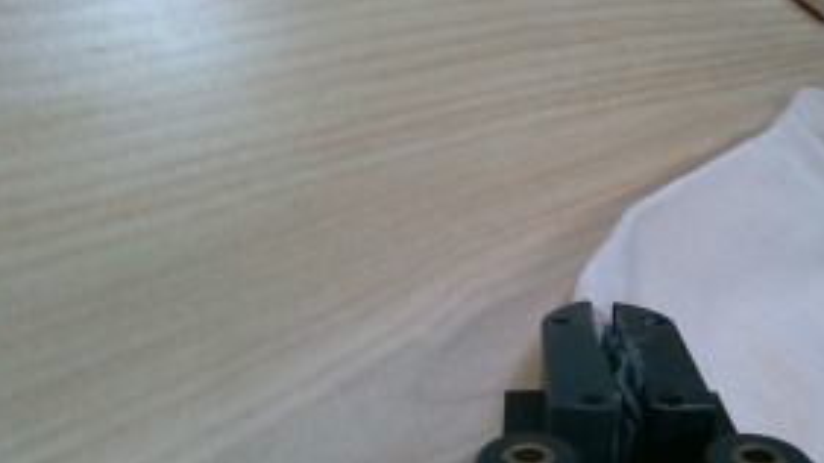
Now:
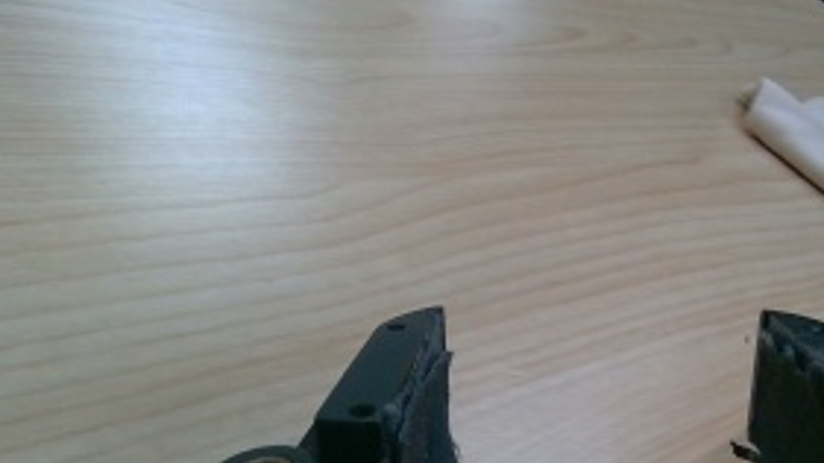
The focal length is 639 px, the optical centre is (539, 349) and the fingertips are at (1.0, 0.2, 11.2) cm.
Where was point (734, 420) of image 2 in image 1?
[586, 206]
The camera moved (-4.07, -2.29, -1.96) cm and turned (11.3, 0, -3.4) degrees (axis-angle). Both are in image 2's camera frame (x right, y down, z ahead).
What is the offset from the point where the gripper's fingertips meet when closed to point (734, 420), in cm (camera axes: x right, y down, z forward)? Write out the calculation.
In image 1: (586, 206)
Lens distortion: small
Without the rotation = (586, 206) rotated by (-11.3, 0, 3.4) degrees = (589, 337)
Parallax in x = 589 - 734 = -145 px
Pixels from centre = 589 - 539 = 50 px
Depth = (focal length × move right - pixels from centre × move ahead) / parallax = (639 × (-4.07) - 50 × (-1.96)) / (-145) = (-2600.73 - (-98)) / (-145) = -2502.73 / (-145) = 17.3 cm
Right of the camera = (x - centre x) × depth / focal length = (734 - 539) × 17.3 / 639 = 5.3 cm
Down from the camera = (y - centre y) × depth / focal length = (420 - 349) × 17.3 / 639 = 1.9 cm
From the fingertips = (right, down, depth) - fingertips = (5.3, 1.9, 17.3) - (1.0, 0.2, 11.2) = (4.3, 1.7, 6.1) cm
If I closed now, would that point be between the fingertips? no
